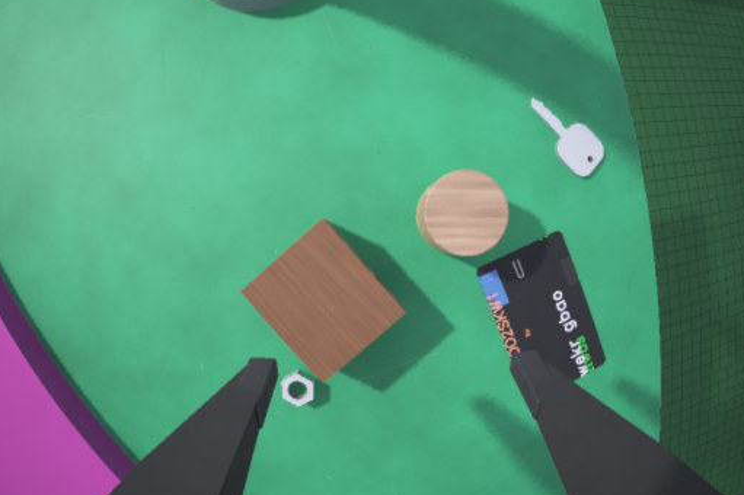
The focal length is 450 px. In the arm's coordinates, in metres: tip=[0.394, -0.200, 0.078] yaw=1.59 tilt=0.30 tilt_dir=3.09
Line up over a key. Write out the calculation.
Key: pixel (572, 143)
Where the gripper would land: (385, 328)
Gap right in the image ≈ 0.108 m
Gap up in the image ≈ 0.093 m
Image right, in the arm's axes = (cos(yaw), sin(yaw)) = (cos(1.59), sin(1.59)) = (-0.019, 1.000)
Image up, in the arm's axes = (-sin(yaw), cos(yaw)) = (-1.000, -0.019)
Move = gap right · image right + gap up · image up = 0.108 · (-0.019, 1.000) + 0.093 · (-1.000, -0.019) = (-0.095, 0.106) m
Goal = tip + move = (0.394, -0.200) + (-0.095, 0.106) = (0.299, -0.094) m
Distance to move = √((-0.095)² + 0.106²) = 0.142 m
Lined up before moving (within 0.02 m)? 0.142 ≥ 0.02, so no
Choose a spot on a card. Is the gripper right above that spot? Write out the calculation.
Card: pixel (543, 306)
Where the gripper would land: (385, 328)
Gap right in the image ≈ 0.088 m
Gap up in the image ≈ 0.002 m
Image right, in the arm's axes = (cos(yaw), sin(yaw)) = (cos(1.59), sin(1.59)) = (-0.019, 1.000)
Image up, in the arm's axes = (-sin(yaw), cos(yaw)) = (-1.000, -0.019)
Move = gap right · image right + gap up · image up = 0.088 · (-0.019, 1.000) + 0.002 · (-1.000, -0.019) = (-0.004, 0.088) m
Goal = tip + move = (0.394, -0.200) + (-0.004, 0.088) = (0.390, -0.112) m
Distance to move = √((-0.004)² + 0.088²) = 0.088 m
Lined up (within 0.02 m)? 0.088 ≥ 0.02, so no
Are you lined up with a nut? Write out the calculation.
Nut: pixel (294, 396)
Where the gripper would land: (385, 328)
Gap right in the image ≈ -0.047 m
Gap up in the image ≈ -0.042 m
Image right, in the arm's axes = (cos(yaw), sin(yaw)) = (cos(1.59), sin(1.59)) = (-0.019, 1.000)
Image up, in the arm's axes = (-sin(yaw), cos(yaw)) = (-1.000, -0.019)
Move = gap right · image right + gap up · image up = -0.047 · (-0.019, 1.000) + (-0.042) · (-1.000, -0.019) = (0.043, -0.046) m
Goal = tip + move = (0.394, -0.200) + (0.043, -0.046) = (0.437, -0.246) m
Distance to move = √(0.043² + (-0.046)²) = 0.063 m
Lined up (within 0.02 m)? 0.063 ≥ 0.02, so no
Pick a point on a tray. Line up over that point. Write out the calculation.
Tray: pixel (5, 417)
Where the gripper would land: (385, 328)
Gap right in the image ≈ -0.264 m
Gap up in the image ≈ -0.086 m
Image right, in the arm's axes = (cos(yaw), sin(yaw)) = (cos(1.59), sin(1.59)) = (-0.019, 1.000)
Image up, in the arm's axes = (-sin(yaw), cos(yaw)) = (-1.000, -0.019)
Move = gap right · image right + gap up · image up = -0.264 · (-0.019, 1.000) + (-0.086) · (-1.000, -0.019) = (0.091, -0.262) m
Goal = tip + move = (0.394, -0.200) + (0.091, -0.262) = (0.485, -0.462) m
Distance to move = √(0.091² + (-0.262)²) = 0.277 m
Lined up before moving (within 0.02 m)? 0.277 ≥ 0.02, so no
